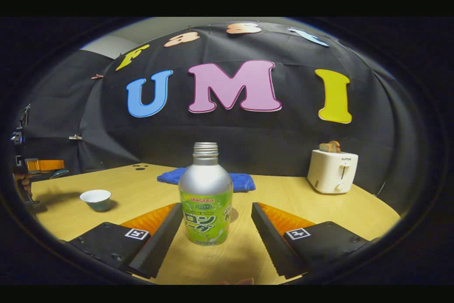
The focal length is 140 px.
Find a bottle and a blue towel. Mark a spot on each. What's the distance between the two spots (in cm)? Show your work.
Bottle: at (206, 182), depth ~ 15.4 cm
Blue towel: at (243, 182), depth ~ 44.8 cm
Offset in the image plane ~ 11.9 cm
Depth offset = 44.8 - 15.4 = 29.4 cm
Distance = sqrt(offset in the image plane**2 + depth offset**2) = sqrt(11.9**2 + 29.4**2) = 31.7 cm
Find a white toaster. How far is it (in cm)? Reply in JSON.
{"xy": [332, 169], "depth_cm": 29.8}
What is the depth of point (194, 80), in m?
0.550
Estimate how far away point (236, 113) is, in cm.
54.8
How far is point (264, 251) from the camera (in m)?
0.154
